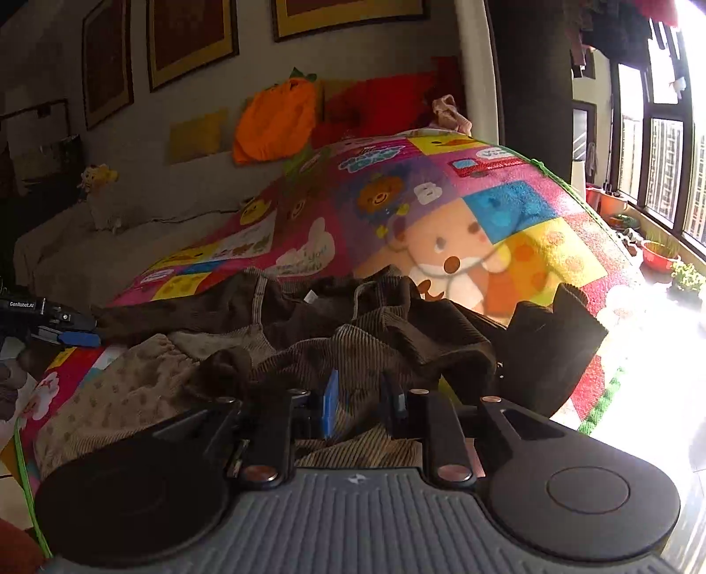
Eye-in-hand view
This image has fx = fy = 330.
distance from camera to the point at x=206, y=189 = 135.6 cm
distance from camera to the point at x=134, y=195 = 152.7 cm
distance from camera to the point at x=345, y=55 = 112.4 cm
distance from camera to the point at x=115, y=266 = 101.5 cm
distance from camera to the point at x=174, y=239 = 108.9 cm
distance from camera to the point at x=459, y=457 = 6.2 cm
